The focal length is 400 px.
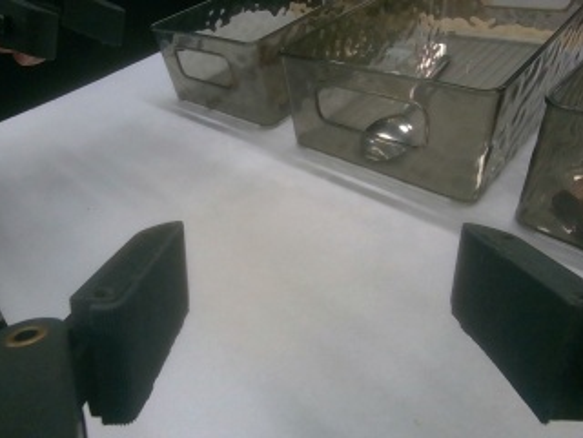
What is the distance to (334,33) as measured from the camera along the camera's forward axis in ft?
1.037

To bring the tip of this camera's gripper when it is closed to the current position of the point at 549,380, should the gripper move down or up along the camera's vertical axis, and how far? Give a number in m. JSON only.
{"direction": "down", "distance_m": 0.024}

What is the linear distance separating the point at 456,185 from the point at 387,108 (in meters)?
0.073

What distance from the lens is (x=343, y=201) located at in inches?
10.66

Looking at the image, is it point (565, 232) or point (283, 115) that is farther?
point (283, 115)

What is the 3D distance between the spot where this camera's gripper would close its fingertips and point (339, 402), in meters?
0.099

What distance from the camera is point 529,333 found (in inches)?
3.09

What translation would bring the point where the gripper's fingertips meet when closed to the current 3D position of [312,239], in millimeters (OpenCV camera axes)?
(7, 7, 137)

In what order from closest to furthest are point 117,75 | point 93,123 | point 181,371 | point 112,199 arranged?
1. point 181,371
2. point 112,199
3. point 93,123
4. point 117,75

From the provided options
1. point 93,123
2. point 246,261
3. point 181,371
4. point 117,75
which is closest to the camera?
point 181,371

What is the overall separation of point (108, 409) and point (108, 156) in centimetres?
33.9

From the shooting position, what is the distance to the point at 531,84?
23.1cm

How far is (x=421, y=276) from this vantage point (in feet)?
0.714

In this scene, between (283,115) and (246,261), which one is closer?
(246,261)

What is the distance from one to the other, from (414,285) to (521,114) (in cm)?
13.0

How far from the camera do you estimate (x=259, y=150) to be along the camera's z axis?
333 mm

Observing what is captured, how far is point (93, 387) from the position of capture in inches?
2.65

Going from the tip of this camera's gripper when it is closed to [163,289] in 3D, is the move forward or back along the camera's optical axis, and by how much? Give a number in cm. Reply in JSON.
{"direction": "back", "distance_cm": 3.0}

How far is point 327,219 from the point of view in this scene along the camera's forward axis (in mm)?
261

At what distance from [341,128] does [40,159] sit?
29.6 centimetres

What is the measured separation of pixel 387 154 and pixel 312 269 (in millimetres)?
96

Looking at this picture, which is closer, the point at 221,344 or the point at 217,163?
the point at 221,344

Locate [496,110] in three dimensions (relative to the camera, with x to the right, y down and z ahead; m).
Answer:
(0.107, -0.057, 0.208)

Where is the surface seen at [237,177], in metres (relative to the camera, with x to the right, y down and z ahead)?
(-0.042, -0.032, 0.309)

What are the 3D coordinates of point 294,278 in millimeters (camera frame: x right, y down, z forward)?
(2, 34, 230)

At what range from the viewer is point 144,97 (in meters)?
0.448

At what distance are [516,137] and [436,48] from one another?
205mm
